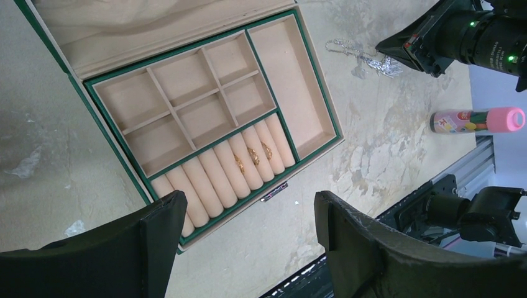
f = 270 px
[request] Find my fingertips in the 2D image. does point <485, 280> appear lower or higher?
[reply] Lower.
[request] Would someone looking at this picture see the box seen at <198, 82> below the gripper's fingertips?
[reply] No.
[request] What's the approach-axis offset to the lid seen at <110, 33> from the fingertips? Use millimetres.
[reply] Approximately 106 mm.
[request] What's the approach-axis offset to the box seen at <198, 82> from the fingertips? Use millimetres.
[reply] Approximately 137 mm.
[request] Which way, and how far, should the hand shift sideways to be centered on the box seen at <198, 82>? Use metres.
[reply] 0.057 m to the left.
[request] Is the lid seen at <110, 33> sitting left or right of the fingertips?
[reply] Left.
